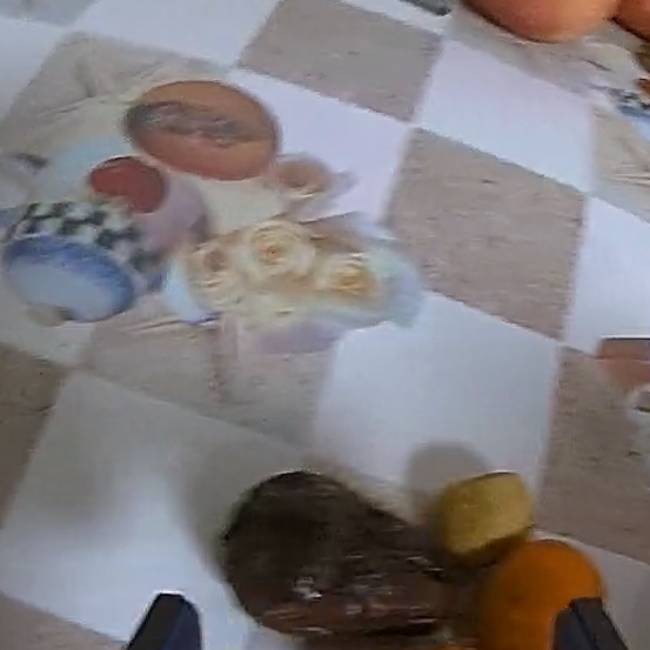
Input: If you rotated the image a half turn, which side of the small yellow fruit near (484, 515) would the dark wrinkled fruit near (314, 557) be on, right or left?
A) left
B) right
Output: B
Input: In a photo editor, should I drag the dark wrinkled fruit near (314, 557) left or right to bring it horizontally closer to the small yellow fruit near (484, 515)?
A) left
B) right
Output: B
